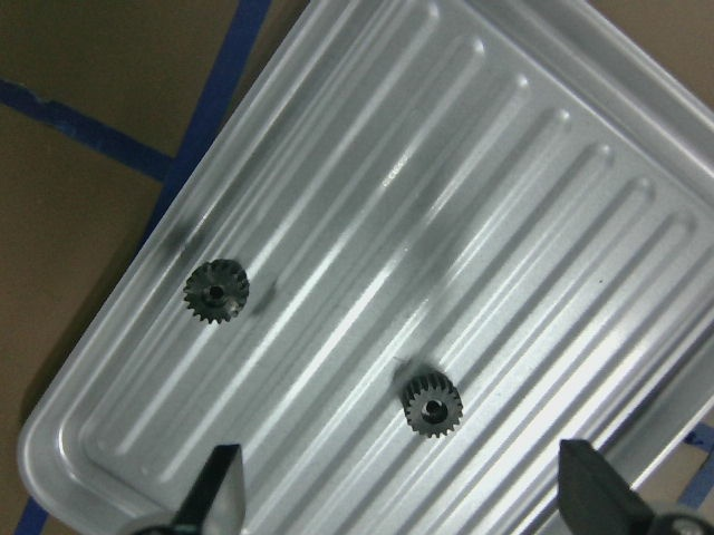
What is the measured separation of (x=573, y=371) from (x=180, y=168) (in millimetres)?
165

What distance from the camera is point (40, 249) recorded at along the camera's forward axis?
192mm

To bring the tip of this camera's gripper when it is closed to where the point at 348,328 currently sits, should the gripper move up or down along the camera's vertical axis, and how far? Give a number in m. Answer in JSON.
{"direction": "up", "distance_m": 0.035}

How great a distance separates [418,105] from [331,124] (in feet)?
0.102

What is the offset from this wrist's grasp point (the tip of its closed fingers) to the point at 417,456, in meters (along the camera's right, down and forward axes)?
(0.011, 0.017, 0.044)

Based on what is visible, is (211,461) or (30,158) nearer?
(211,461)

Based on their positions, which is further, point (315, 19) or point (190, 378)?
point (190, 378)

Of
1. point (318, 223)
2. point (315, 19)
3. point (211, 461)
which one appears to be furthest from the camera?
point (318, 223)

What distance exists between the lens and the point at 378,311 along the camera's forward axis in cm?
19.4

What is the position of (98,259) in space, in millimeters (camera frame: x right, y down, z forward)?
(-97, -3, 192)

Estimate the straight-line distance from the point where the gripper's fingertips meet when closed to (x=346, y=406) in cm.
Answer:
4.4

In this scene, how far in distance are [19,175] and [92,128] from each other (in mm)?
32

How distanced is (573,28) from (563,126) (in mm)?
32

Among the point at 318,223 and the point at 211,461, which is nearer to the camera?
the point at 211,461

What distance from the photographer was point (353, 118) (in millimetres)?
182

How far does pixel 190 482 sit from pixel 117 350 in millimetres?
60

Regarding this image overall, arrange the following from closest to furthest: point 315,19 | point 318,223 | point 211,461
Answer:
point 211,461, point 315,19, point 318,223

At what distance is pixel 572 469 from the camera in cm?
13.5

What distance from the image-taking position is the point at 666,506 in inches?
8.19

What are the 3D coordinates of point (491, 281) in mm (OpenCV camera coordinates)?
(49, 5, 192)

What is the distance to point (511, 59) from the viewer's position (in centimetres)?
17.8

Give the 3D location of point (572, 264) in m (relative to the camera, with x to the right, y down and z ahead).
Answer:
(0.078, -0.001, 0.191)

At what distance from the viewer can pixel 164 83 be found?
0.181 meters

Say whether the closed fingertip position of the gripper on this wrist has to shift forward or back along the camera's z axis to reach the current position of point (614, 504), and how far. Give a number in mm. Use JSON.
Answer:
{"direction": "back", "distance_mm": 47}

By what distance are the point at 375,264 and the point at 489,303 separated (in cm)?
4.5

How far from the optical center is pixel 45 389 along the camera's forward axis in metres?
0.202

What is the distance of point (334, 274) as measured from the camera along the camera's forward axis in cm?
19.1
